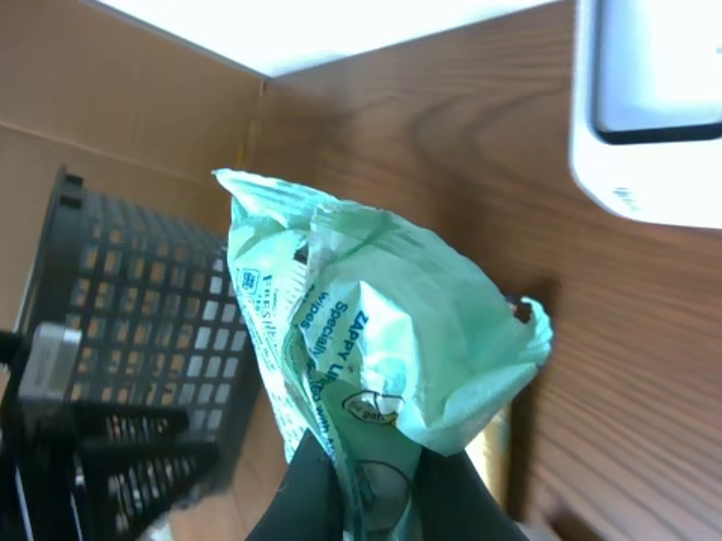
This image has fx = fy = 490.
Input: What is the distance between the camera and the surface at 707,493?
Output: 221 mm
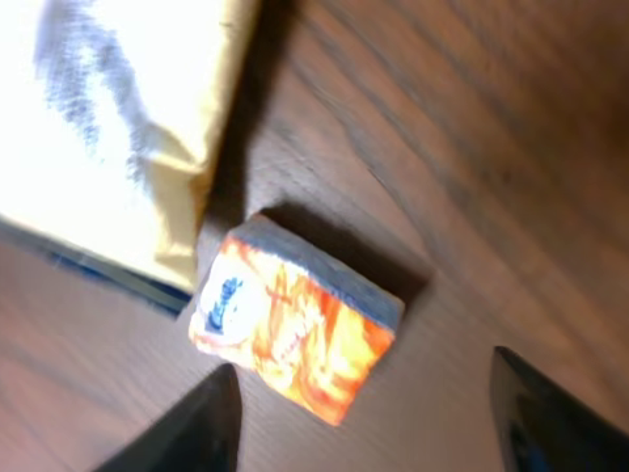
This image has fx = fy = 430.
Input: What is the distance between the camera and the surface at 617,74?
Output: 126 mm
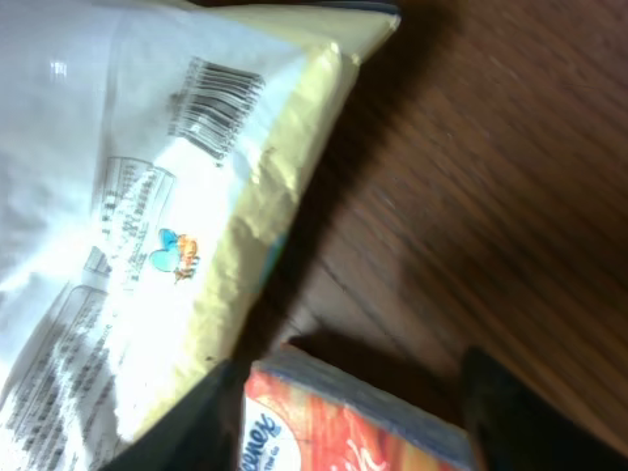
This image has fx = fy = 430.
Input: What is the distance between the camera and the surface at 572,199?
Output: 127 mm
